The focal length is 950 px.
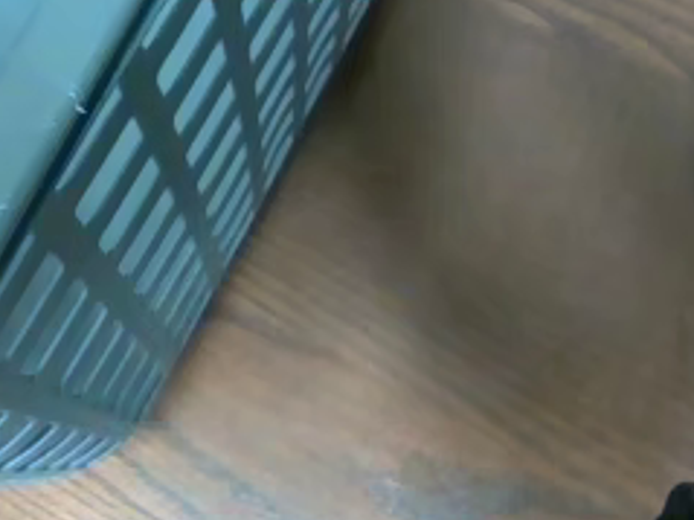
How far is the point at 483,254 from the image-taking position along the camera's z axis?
0.41 m

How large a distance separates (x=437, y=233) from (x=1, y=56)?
219 mm

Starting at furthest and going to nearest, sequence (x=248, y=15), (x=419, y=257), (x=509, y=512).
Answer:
1. (x=419, y=257)
2. (x=509, y=512)
3. (x=248, y=15)

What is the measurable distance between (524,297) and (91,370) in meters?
0.20

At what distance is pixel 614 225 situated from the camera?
0.42 metres

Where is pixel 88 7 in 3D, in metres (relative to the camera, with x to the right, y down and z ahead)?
(-0.041, -0.040, 0.143)

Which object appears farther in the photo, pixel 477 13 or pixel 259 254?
pixel 477 13

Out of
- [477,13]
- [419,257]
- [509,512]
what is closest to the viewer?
[509,512]

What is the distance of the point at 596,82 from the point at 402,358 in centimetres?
15.1

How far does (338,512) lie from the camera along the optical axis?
15.15 inches

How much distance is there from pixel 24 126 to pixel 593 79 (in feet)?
1.12

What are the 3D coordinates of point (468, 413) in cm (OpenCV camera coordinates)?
(4.6, 6.1, 39.4)

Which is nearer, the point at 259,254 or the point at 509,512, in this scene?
the point at 509,512

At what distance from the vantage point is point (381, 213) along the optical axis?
0.42 metres

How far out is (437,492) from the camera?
38.6cm

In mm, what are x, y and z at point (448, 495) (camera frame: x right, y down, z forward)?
(37, 91, 386)

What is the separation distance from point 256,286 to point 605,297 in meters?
0.14

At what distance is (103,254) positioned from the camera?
22.4 centimetres

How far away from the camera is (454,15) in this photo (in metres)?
0.45

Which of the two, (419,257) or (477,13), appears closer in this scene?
(419,257)

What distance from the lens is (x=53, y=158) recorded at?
140mm

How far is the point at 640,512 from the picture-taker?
382mm

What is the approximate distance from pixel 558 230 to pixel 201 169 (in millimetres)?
191
